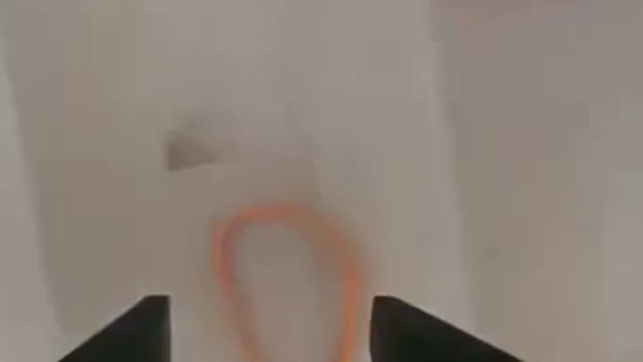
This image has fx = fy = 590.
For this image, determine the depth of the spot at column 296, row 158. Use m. 0.201m
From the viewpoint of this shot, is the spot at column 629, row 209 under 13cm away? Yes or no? no
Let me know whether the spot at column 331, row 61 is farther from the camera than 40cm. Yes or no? no
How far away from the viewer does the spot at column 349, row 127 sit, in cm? 20.4cm
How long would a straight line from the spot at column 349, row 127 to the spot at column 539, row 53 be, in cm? 6.8cm
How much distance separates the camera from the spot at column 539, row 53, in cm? 21.4cm
